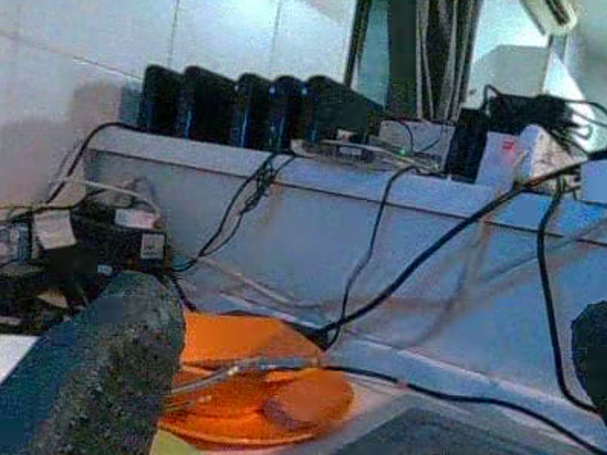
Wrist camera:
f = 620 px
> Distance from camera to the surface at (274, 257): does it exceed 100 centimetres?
No.
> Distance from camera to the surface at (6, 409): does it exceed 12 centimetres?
No.
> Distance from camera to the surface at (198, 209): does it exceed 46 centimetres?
Yes.
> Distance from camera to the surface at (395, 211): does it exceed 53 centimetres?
Yes.
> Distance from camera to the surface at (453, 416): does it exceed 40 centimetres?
Yes.
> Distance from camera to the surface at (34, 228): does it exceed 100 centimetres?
No.
